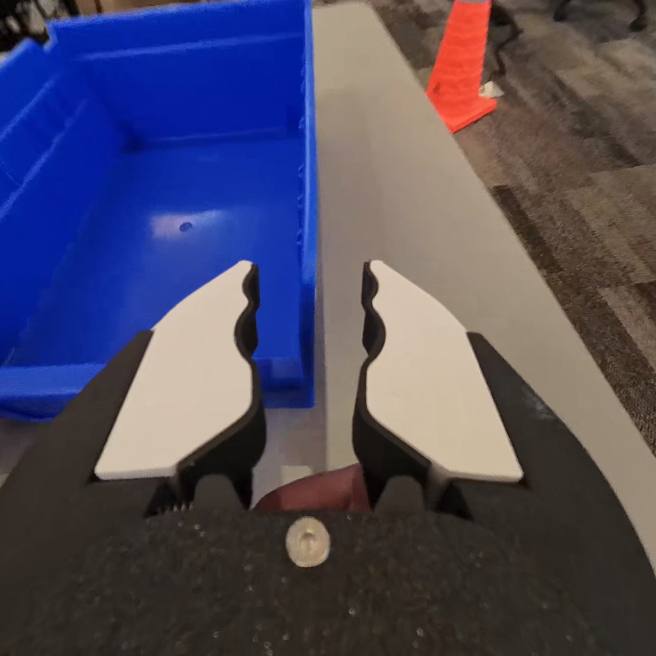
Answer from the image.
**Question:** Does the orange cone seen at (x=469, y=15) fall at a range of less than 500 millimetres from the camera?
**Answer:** No.

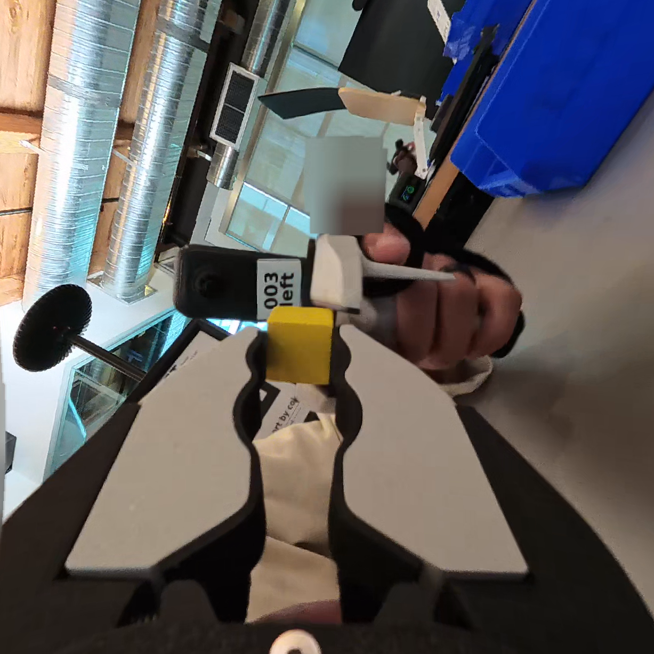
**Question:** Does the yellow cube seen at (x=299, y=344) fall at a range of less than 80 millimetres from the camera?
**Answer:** No.

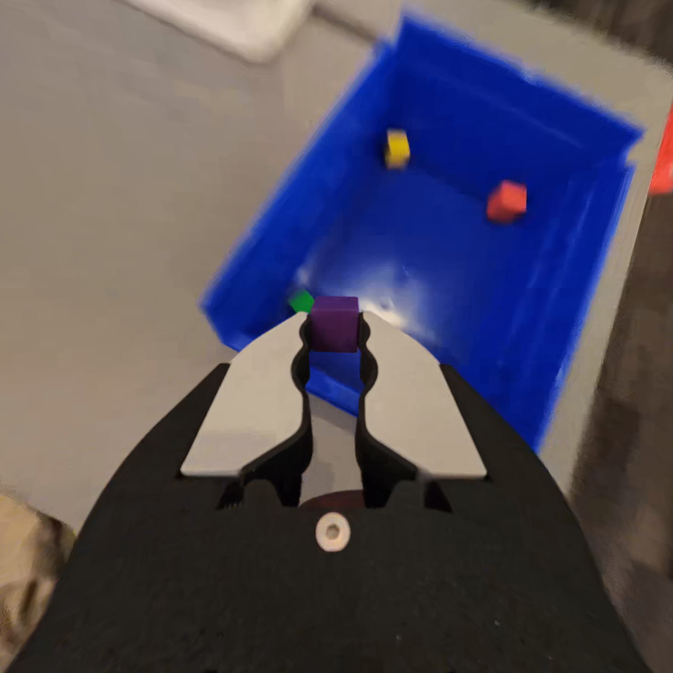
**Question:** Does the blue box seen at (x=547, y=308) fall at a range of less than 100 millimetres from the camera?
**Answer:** No.

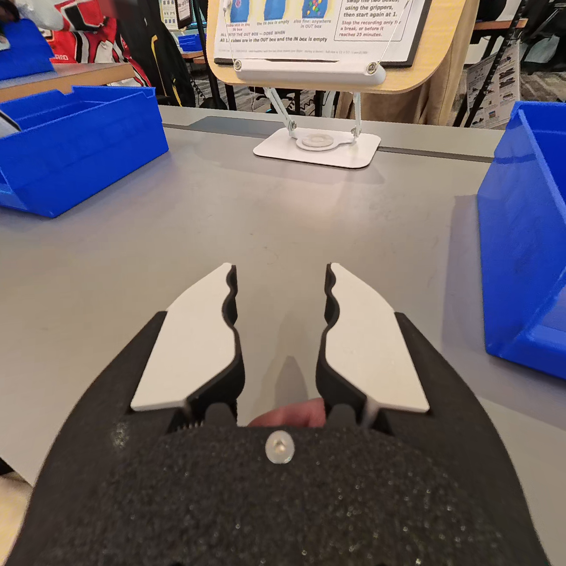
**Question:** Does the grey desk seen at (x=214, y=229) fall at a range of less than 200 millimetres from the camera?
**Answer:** No.

